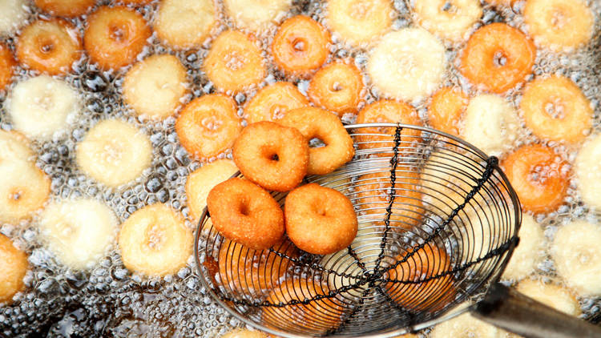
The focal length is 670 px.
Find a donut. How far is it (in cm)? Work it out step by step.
Location: (407, 64)
Opposite edges: (369, 76), (444, 52)
Apparent span = √((444 - 369)² + (76 - 52)²) = 79 px
Real span ≈ 6.5 cm
Distance from the camera = focal length × real span / apparent span = 670 × 6.5 / 79 = 55.1 cm
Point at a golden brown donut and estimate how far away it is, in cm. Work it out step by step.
Location: (272, 155)
Opposite edges: (236, 138), (306, 171)
Apparent span = √((306 - 236)² + (171 - 138)²) = 77 px
Real span ≈ 5.7 cm
Distance from the camera = focal length × real span / apparent span = 670 × 5.7 / 77 = 49.6 cm
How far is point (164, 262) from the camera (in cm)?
54.5
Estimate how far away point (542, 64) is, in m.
0.570
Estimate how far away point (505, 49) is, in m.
0.549
